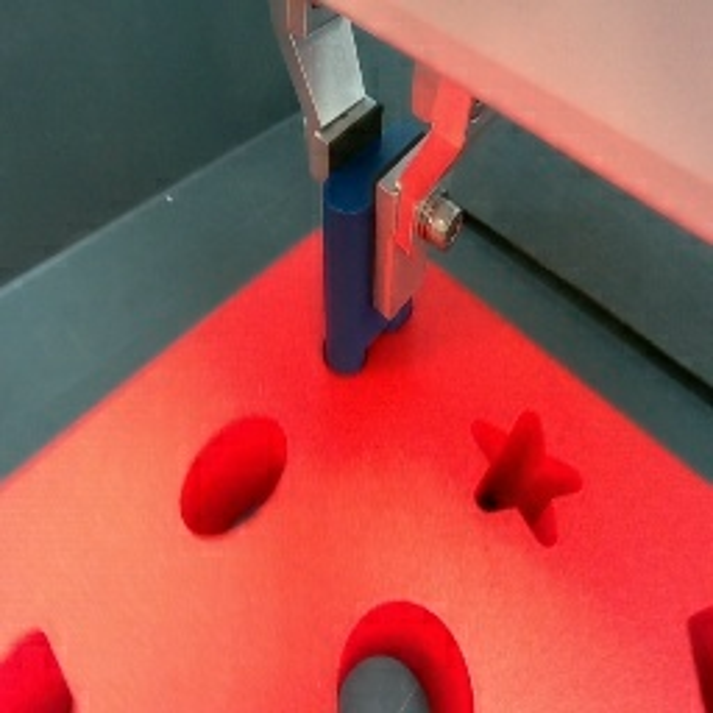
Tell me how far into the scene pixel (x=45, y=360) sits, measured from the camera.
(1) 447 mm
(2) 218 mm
2

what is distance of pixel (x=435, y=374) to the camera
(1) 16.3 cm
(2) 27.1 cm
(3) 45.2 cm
1

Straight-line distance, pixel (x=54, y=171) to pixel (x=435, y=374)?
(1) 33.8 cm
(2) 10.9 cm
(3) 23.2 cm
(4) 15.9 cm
3

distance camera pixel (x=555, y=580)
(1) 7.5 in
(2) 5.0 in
2

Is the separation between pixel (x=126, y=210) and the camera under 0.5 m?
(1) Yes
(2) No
1

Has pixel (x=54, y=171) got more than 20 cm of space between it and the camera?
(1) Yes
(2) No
1

